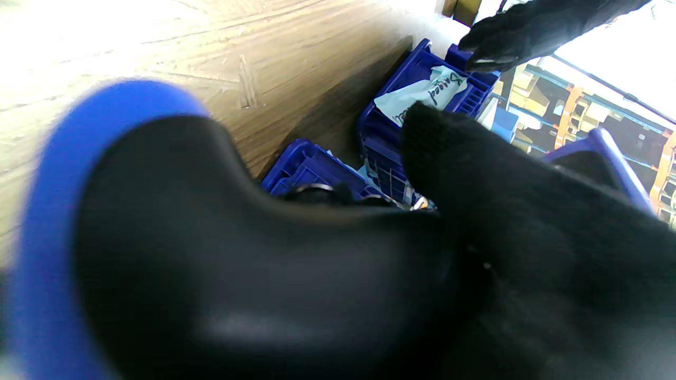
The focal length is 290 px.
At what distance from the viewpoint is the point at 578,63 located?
0.978 meters

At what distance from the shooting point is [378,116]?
435 mm

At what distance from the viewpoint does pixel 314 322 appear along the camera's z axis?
5.0 centimetres

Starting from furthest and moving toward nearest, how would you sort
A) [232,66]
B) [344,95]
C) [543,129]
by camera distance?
[543,129] > [344,95] > [232,66]

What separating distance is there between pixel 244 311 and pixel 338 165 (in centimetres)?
26.3

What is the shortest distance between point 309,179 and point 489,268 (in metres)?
0.253

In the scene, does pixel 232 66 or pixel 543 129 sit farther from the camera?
pixel 543 129

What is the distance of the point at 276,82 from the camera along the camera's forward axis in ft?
0.851

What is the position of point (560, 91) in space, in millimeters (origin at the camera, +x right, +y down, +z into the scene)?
(708, -313, 933)

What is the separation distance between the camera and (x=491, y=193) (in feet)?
0.197

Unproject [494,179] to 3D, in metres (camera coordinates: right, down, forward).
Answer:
(0.032, -0.002, 0.060)

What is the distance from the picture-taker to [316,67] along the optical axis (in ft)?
0.967

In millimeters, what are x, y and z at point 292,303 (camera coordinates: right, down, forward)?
(-9, 20, 50)

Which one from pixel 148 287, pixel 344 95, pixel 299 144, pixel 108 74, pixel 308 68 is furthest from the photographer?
pixel 344 95

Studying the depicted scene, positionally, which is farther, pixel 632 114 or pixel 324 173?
pixel 632 114

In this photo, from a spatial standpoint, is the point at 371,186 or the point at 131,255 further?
the point at 371,186

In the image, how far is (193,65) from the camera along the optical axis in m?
0.185

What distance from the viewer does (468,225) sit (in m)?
0.064

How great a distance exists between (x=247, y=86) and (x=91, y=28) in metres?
0.110

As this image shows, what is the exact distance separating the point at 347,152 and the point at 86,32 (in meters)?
0.401

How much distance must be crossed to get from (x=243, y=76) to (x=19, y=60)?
0.125 meters

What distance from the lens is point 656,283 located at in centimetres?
4.4
